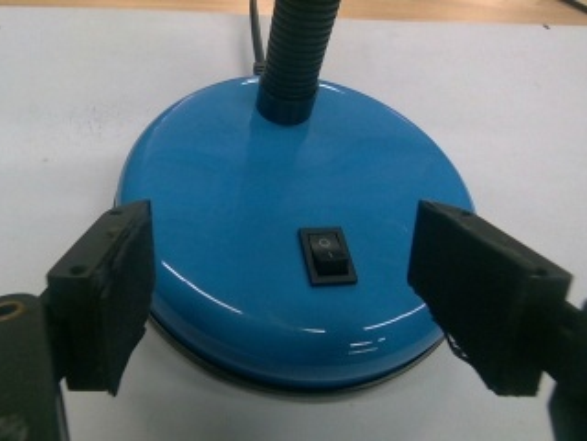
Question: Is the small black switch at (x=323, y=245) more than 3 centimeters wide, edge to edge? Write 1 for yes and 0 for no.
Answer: 0

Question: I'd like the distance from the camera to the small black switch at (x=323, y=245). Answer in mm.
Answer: approx. 130 millimeters

